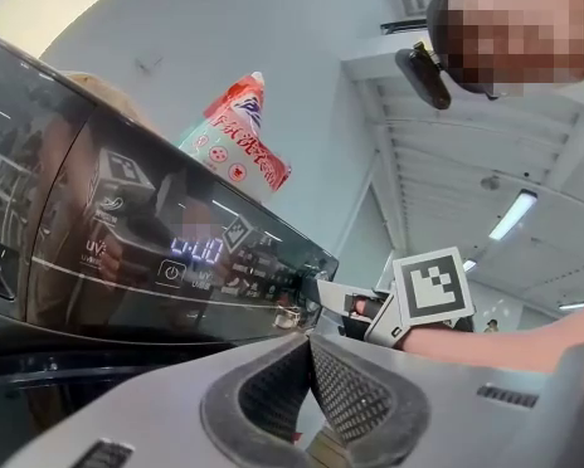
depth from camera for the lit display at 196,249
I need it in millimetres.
133

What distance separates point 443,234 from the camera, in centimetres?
326.7

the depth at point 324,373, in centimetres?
8.3

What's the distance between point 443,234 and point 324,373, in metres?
4.486

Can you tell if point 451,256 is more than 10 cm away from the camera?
yep

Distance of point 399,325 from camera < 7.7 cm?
nope

